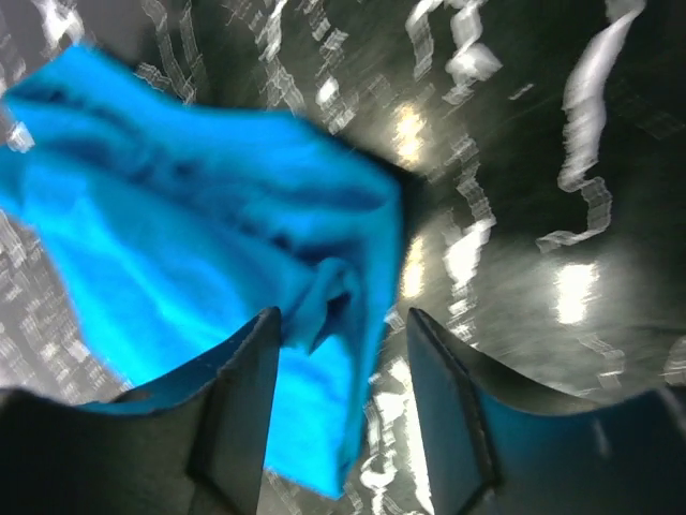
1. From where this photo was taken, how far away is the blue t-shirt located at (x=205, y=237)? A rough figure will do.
Roughly 7 in
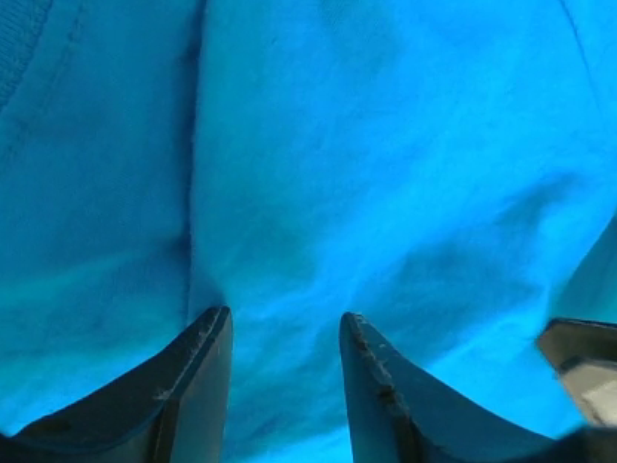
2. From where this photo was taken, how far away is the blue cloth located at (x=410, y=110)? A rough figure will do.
Roughly 6 in
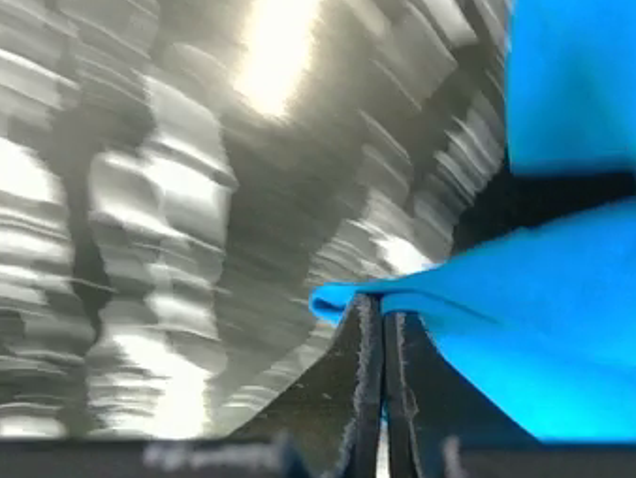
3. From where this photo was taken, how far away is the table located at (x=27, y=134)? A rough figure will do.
Roughly 8 in
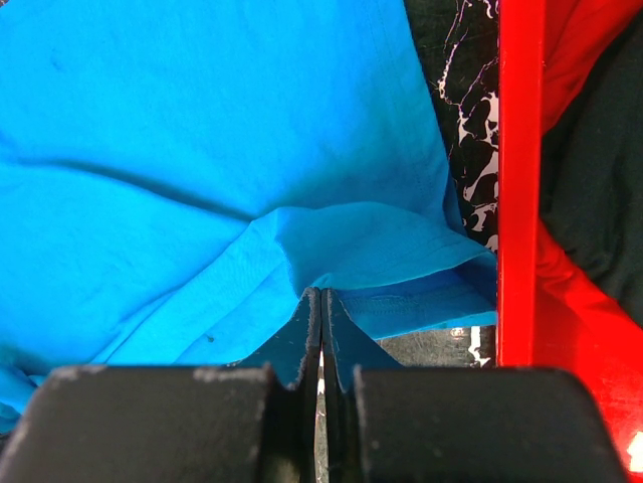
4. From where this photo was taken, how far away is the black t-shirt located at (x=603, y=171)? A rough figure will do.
Roughly 6 in
